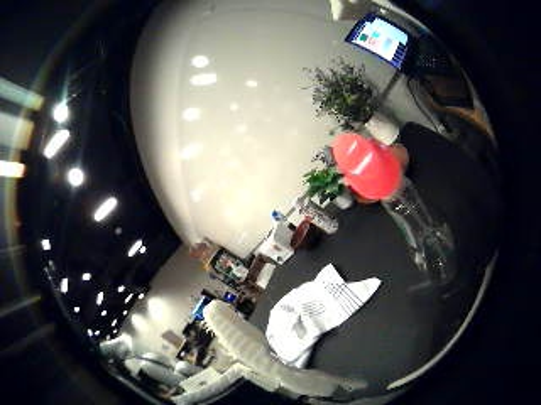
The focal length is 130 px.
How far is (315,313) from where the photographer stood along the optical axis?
0.823 ft

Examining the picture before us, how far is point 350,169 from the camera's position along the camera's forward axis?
0.07 meters

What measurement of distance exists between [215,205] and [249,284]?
3.428 feet

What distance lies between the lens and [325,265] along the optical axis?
42.1cm

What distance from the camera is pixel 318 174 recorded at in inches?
19.54

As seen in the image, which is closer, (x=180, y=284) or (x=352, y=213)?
(x=352, y=213)

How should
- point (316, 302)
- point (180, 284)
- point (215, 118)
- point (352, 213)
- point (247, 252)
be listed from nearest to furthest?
1. point (316, 302)
2. point (352, 213)
3. point (215, 118)
4. point (247, 252)
5. point (180, 284)

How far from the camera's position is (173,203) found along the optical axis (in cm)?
242.7

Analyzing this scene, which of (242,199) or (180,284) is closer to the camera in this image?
(242,199)

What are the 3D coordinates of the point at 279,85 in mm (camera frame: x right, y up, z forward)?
(56, 570, 495)

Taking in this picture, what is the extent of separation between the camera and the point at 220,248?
2278 millimetres

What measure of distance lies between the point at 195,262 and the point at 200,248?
3842 millimetres

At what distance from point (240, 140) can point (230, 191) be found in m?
0.53

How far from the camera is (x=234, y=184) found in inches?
43.72

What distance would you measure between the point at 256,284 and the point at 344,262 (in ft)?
4.30

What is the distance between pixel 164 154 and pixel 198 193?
2.683 feet

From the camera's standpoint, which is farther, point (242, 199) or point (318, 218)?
point (242, 199)

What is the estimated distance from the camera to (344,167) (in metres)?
0.08

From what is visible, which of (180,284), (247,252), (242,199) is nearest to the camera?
(242,199)

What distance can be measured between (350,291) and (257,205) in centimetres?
97.3

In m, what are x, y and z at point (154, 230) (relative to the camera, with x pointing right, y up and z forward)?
(-4.068, -1.085, 3.544)

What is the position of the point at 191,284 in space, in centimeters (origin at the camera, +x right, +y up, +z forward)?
(-323.6, -357.3, 427.3)

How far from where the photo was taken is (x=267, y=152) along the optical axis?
2.558ft
